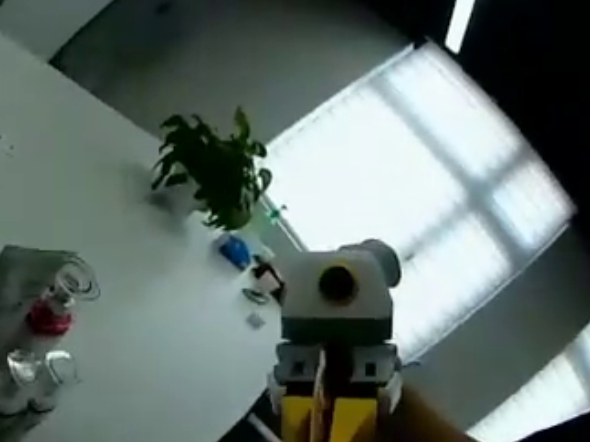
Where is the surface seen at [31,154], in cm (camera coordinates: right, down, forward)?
(-48.9, -14.4, 59.9)

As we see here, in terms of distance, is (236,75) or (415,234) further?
(236,75)

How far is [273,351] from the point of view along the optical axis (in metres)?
1.068

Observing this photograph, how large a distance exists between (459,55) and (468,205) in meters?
1.224

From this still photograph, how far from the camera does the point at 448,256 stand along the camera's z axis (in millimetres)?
2456

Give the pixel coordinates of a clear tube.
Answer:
[17, 384]

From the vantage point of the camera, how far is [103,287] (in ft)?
1.788

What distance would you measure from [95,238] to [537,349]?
107.66 inches

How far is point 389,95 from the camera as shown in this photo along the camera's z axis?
270.7cm

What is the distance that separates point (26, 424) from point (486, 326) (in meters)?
2.628

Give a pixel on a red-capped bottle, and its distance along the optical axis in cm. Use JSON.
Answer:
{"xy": [46, 318], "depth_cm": 22.3}

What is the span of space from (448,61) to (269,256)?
84.99 inches

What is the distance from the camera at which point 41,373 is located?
0.195 m

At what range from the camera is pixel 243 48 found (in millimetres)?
2868

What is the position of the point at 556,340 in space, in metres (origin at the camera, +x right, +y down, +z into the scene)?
(1.877, 0.780, 2.203)

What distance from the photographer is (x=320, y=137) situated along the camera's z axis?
106.92 inches

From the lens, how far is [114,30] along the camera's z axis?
10.004ft

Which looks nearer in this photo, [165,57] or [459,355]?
[459,355]

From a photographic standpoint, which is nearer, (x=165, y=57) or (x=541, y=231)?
(x=541, y=231)

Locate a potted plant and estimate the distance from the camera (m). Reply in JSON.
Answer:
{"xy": [218, 168], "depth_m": 1.067}
